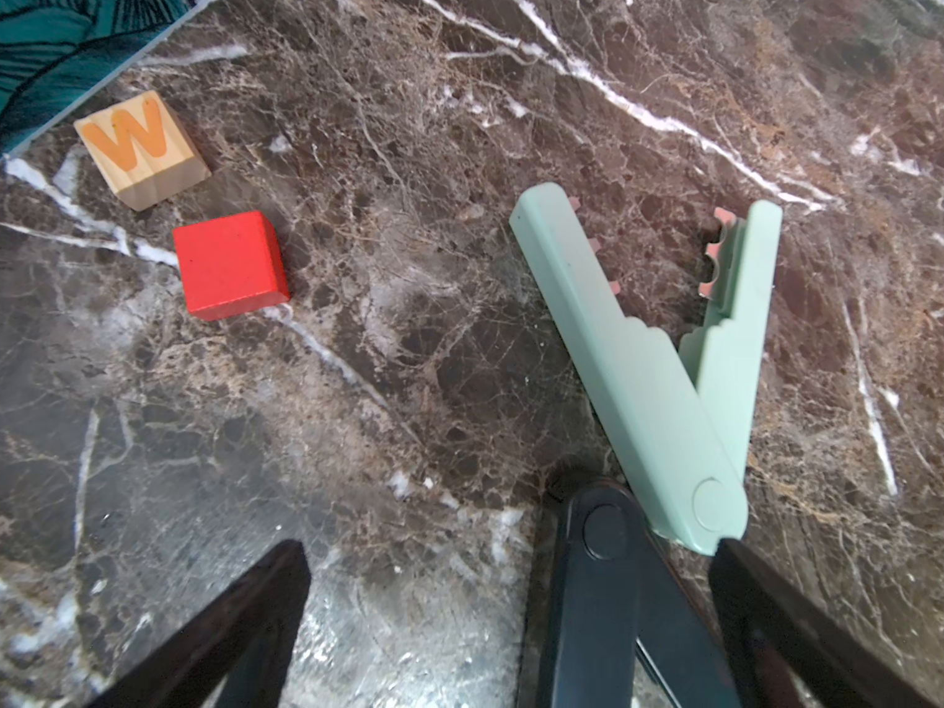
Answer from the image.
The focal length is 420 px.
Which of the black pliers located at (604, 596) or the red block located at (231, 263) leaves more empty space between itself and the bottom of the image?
the red block

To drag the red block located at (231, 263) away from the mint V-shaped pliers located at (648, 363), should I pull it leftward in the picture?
yes

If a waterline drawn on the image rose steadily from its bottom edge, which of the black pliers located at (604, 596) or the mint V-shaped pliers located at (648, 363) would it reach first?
the black pliers

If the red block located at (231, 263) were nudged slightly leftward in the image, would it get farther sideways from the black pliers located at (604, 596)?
yes

